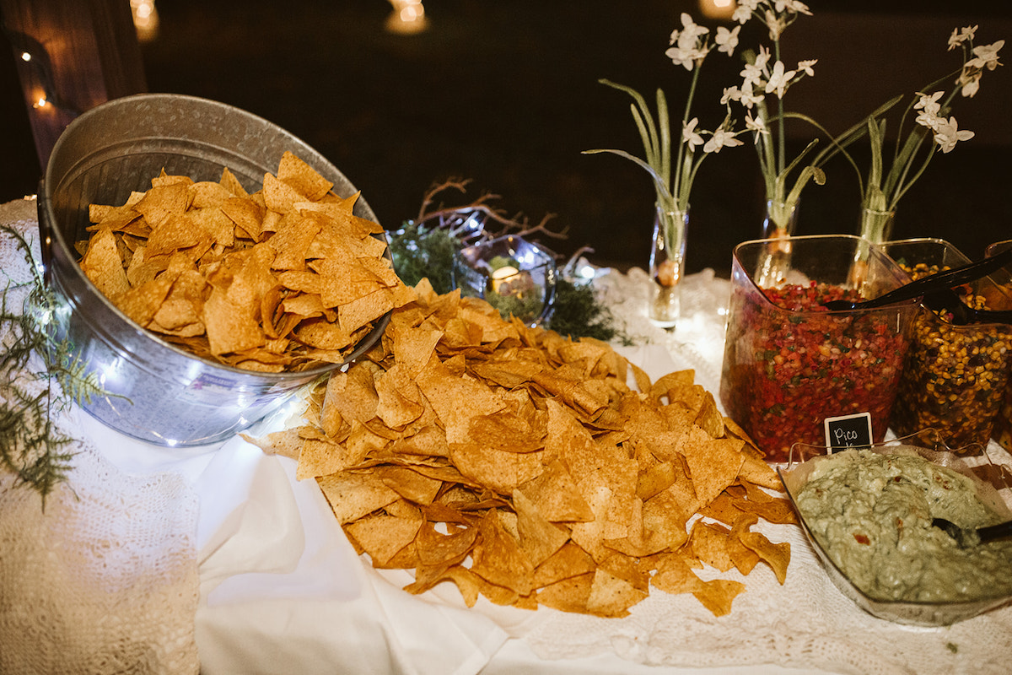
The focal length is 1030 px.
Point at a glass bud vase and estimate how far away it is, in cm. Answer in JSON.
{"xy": [667, 267], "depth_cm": 133.8}
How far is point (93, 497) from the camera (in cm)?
93.3
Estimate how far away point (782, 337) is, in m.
1.020
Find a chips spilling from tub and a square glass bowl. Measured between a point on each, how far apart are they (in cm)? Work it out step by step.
Chips spilling from tub: pixel (533, 467), depth ~ 95.9 cm
Square glass bowl: pixel (810, 338), depth ~ 100.8 cm
Offset in the image plane ~ 29.6 cm
Depth offset = 100.8 - 95.9 = 4.9 cm
Distance = sqrt(offset in the image plane**2 + depth offset**2) = sqrt(29.6**2 + 4.9**2) = 30.0 cm
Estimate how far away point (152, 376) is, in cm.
88.1
